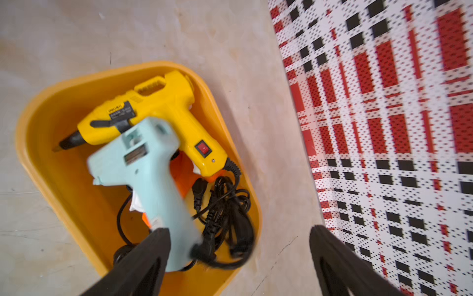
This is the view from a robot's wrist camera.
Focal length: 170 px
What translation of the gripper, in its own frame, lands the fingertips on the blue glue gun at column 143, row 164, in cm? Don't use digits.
eight centimetres to the left, one centimetre up, six centimetres forward
